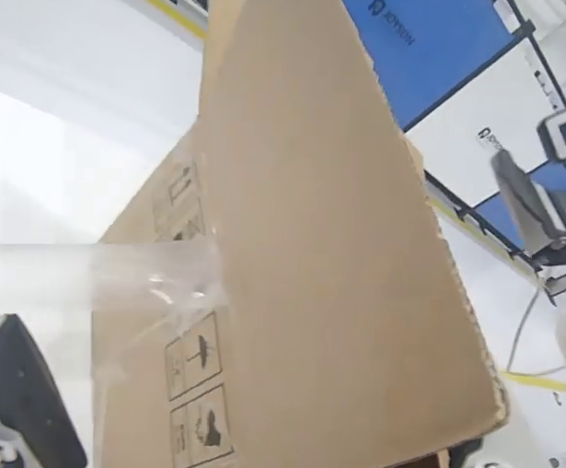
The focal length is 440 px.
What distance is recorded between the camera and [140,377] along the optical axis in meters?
0.249

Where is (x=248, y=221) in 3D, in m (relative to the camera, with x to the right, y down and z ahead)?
(-0.015, -0.005, 0.200)

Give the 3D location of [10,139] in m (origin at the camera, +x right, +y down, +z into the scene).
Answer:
(-0.230, -0.081, 0.373)

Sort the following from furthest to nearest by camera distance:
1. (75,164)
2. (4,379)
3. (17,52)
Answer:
(17,52) > (75,164) > (4,379)

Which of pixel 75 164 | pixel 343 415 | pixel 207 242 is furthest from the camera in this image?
pixel 75 164

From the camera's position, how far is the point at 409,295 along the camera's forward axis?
123 millimetres

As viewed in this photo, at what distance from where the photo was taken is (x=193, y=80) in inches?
78.67

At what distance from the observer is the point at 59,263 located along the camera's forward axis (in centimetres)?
19.6

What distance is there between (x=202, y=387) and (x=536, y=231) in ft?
0.627

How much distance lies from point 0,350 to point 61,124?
0.391 metres

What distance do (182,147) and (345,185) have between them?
16.6 centimetres

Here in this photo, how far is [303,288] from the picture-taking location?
0.159 meters

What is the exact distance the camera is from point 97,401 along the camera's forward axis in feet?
0.938

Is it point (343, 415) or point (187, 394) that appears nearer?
point (343, 415)

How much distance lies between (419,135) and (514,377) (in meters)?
1.829

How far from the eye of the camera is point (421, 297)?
4.70 inches

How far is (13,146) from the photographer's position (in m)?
0.372

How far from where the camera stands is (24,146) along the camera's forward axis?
37.9 cm

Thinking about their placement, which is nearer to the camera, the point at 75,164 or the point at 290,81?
the point at 290,81

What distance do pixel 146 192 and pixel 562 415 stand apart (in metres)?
3.903

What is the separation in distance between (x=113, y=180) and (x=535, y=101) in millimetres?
3434

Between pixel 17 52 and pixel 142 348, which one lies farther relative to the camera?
pixel 17 52

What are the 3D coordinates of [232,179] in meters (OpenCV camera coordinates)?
(-0.024, -0.026, 0.221)
